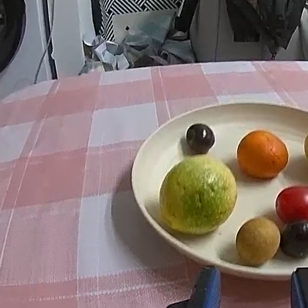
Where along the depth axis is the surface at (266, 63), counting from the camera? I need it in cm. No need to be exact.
47 cm

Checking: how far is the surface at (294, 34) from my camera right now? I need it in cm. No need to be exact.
109 cm

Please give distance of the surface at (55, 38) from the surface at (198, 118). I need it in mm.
1187 mm

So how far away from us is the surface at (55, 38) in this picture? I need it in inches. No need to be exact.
51 in

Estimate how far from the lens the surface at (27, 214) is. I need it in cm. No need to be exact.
25 cm

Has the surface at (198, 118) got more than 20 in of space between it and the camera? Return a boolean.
false

